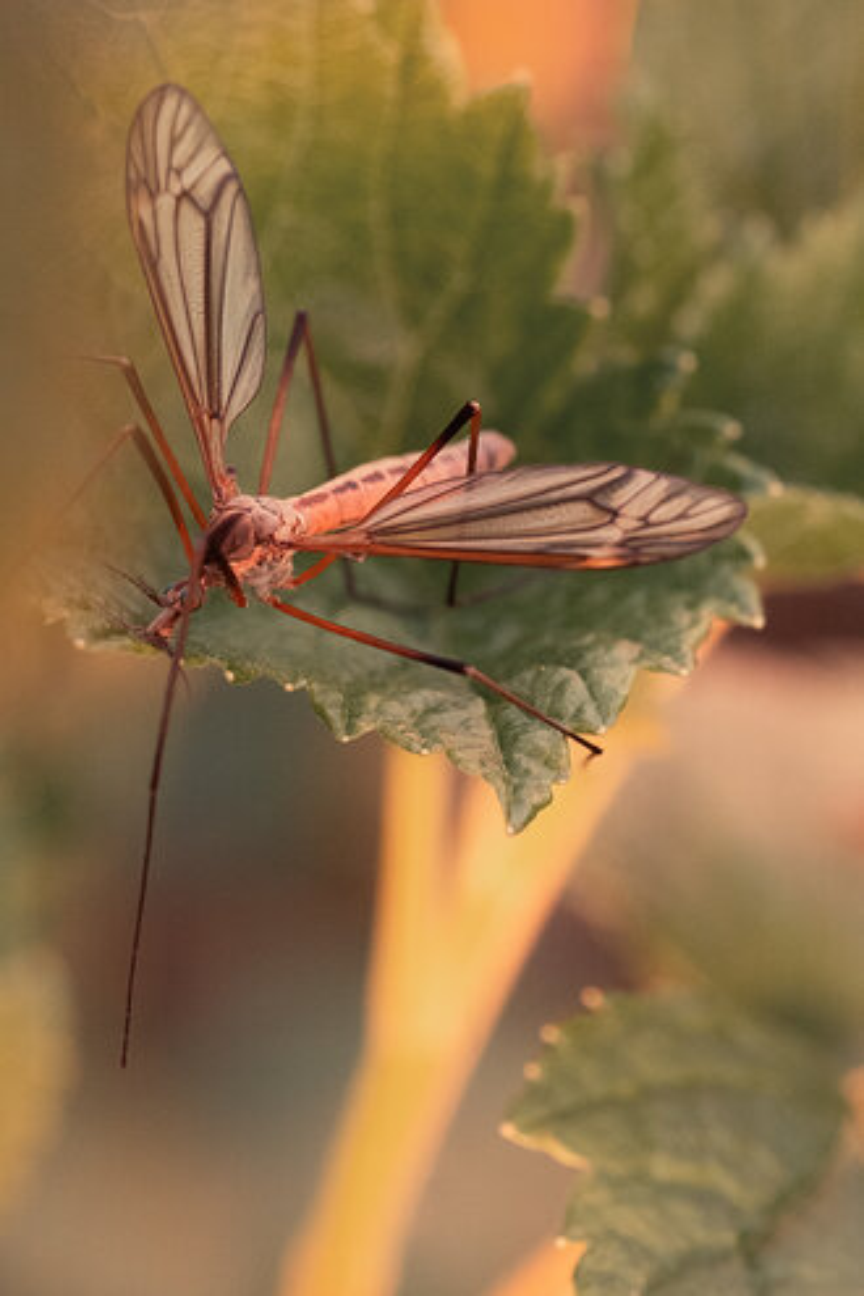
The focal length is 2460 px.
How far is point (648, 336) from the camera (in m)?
0.123
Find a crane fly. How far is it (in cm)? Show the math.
Location: (354, 501)
Edges: (126, 202), (598, 752)
Size in pixels = √((598 - 126)² + (752 - 202)²) = 725 px
Real size ≈ 3.3 cm
Depth = focal length · real size / size in pixels = 2460 · 3.3 / 725 = 11.2 cm
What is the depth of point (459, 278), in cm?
11.8
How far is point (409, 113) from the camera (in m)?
0.114
